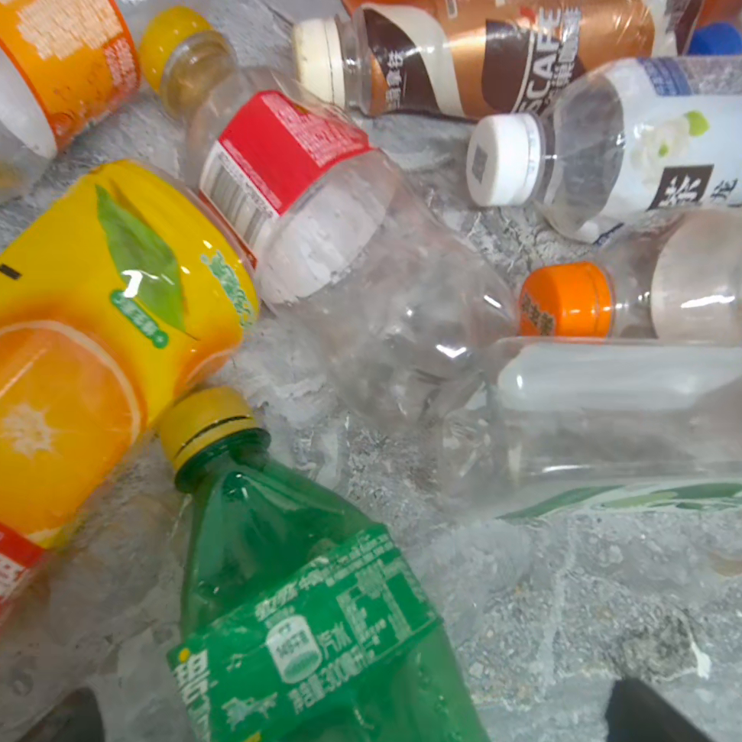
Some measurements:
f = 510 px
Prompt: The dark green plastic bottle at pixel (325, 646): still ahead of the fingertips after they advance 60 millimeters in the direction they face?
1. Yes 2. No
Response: 2

